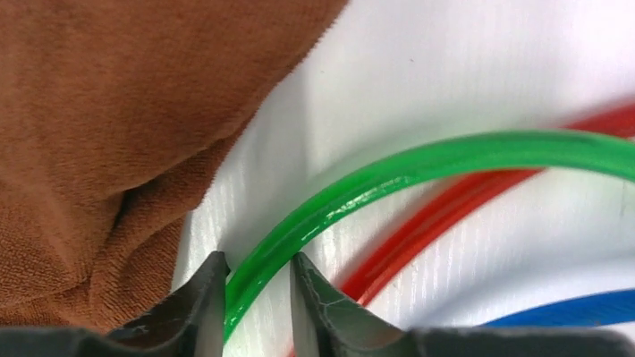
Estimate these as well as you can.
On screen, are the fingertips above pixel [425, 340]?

Yes.

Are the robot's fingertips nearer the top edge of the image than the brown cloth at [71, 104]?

No.

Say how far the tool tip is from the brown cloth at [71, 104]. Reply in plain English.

Close to 89 millimeters.

